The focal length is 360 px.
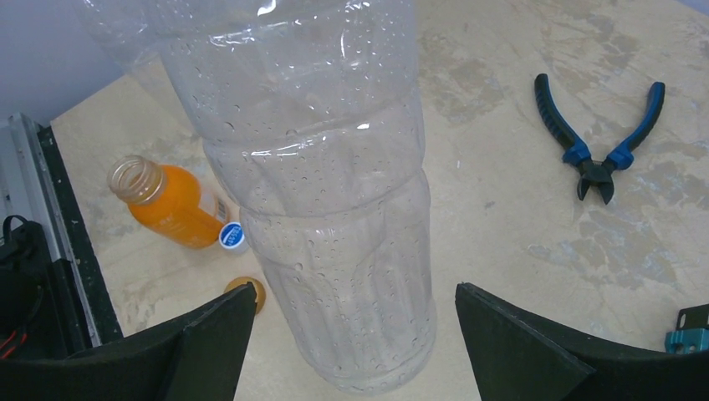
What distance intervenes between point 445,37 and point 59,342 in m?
0.540

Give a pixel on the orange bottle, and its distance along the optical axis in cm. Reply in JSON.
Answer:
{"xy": [168, 205], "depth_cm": 31.5}

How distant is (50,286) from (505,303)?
474 millimetres

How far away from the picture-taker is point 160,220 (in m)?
0.317

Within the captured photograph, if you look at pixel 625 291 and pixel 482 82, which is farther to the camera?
pixel 482 82

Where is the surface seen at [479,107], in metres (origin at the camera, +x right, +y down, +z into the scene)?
(0.130, -0.107, 0.398)

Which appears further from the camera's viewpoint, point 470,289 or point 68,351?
point 68,351

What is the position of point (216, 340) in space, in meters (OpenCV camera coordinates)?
(-0.042, 0.039, 0.104)

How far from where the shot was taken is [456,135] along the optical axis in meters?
0.389

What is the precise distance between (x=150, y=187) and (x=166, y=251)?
0.120m

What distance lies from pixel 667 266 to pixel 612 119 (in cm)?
15.1

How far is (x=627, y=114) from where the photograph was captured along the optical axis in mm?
363

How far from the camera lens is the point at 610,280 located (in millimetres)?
306

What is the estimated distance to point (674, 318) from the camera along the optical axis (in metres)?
0.287

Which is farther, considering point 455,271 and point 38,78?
point 38,78

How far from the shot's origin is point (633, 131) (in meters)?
0.355

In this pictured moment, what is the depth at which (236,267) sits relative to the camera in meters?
0.372

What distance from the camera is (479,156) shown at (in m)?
0.374
